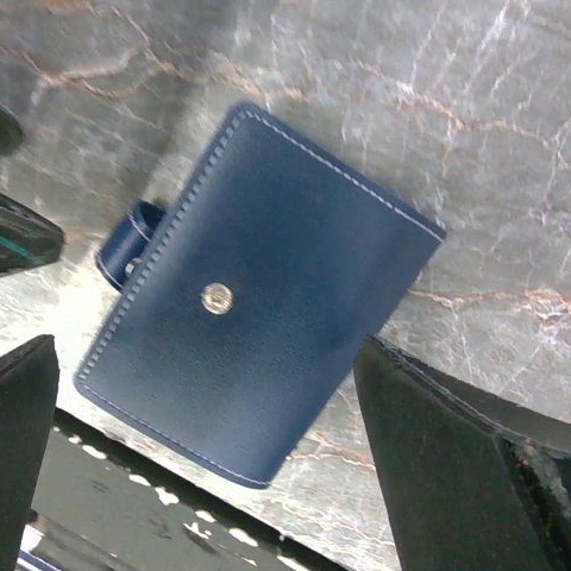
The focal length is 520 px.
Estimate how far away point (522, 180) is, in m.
0.159
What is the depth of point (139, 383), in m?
0.164
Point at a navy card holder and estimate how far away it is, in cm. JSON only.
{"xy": [264, 274], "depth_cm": 15.2}
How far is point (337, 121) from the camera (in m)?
0.165
